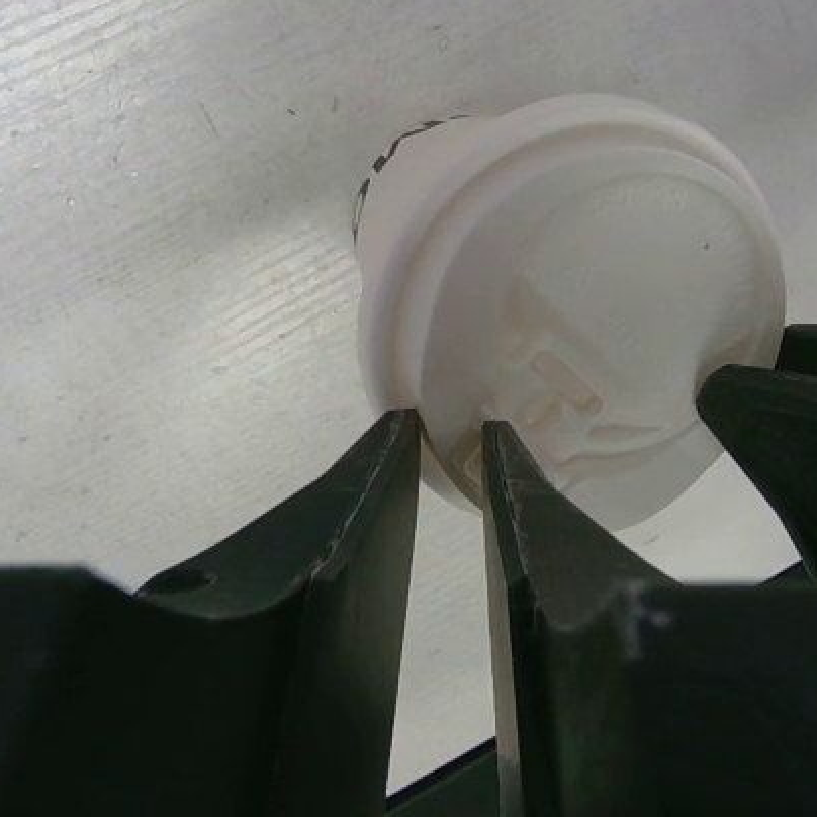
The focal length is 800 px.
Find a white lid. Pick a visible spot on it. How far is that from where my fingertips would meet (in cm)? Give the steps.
Where the fingertips would meet: pixel (448, 432), depth ~ 14.9 cm
White lid: pixel (571, 255), depth ~ 14.3 cm
Forward = object depth - fingertip depth = 14.3 - 14.9 = -0.6 cm
Right of the fingertips ~ 2.2 cm
Down from the fingertips ~ -3.2 cm
Total distance = sqrt(forward**2 + right**2 + down**2) = sqrt((-0.6)**2 + 2.2**2 + (-3.2)**2) = 3.9 cm
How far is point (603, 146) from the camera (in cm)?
13.7
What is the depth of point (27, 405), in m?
0.239
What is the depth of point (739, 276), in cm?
15.5
